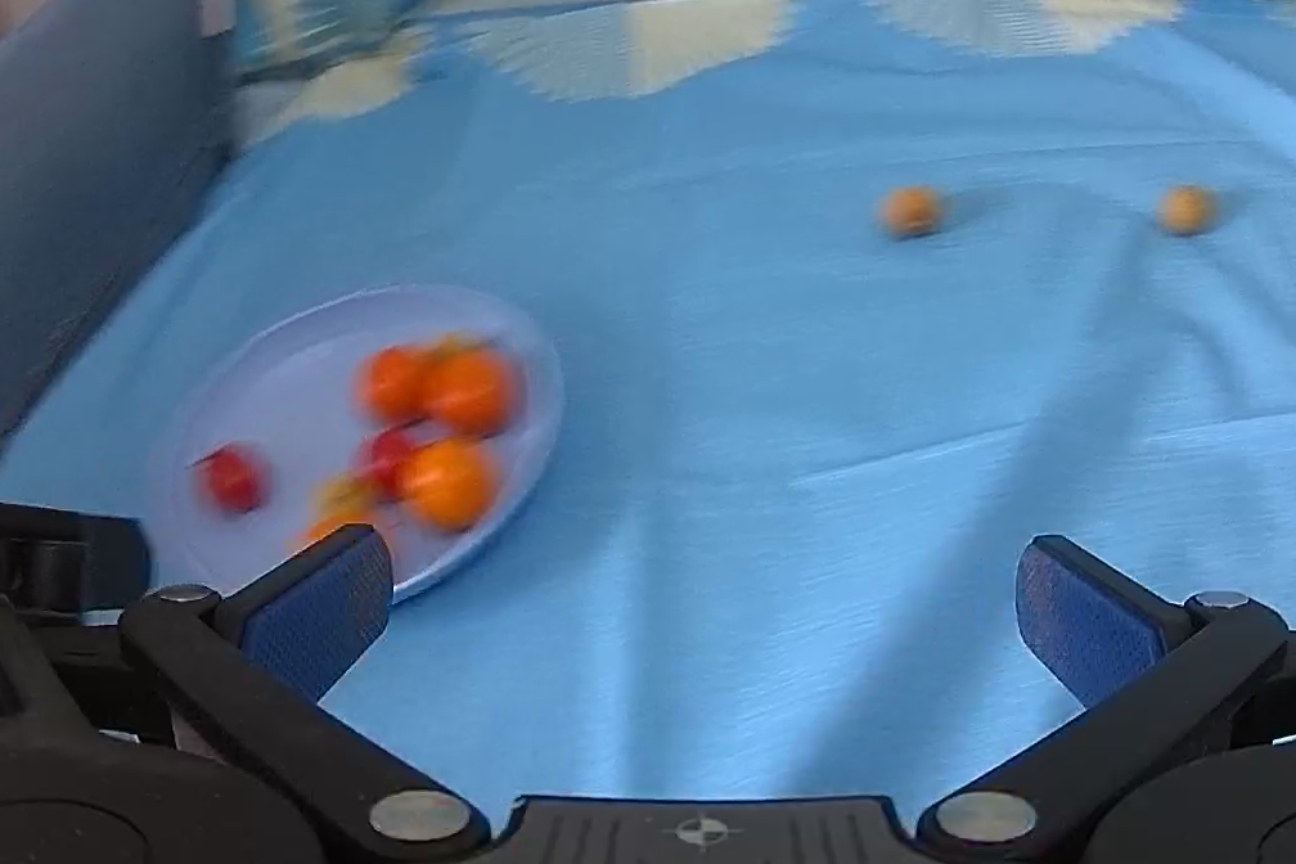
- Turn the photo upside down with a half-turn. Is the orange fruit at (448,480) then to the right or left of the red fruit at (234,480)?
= left
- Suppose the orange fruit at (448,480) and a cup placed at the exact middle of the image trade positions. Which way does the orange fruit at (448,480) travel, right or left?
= right
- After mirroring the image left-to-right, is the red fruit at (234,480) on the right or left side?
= right
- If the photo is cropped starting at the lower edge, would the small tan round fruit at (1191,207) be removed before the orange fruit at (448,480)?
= no
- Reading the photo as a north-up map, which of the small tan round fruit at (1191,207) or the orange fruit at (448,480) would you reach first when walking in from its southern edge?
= the orange fruit
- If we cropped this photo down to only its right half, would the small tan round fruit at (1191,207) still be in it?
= yes
